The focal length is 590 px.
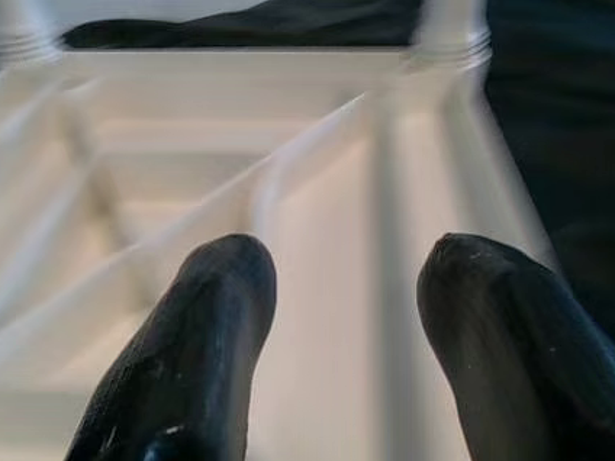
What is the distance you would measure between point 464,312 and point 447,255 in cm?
1.2

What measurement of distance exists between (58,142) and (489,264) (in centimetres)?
30.4

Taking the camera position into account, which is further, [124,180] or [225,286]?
[124,180]

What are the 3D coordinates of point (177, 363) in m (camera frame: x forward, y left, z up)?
(0.064, 0.014, -0.015)

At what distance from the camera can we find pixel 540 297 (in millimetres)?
71

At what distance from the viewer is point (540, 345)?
64 mm

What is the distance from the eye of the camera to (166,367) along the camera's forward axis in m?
0.064

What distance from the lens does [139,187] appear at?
0.297 m

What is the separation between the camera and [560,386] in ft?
0.197

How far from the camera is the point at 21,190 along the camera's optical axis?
0.293m

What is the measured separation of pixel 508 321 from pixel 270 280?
3.9 centimetres

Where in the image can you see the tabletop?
[311,186]

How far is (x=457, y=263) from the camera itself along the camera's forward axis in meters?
0.088

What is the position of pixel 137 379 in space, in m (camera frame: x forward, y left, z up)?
(0.063, 0.018, -0.016)

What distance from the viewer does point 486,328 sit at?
0.075m

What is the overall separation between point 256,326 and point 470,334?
0.029m
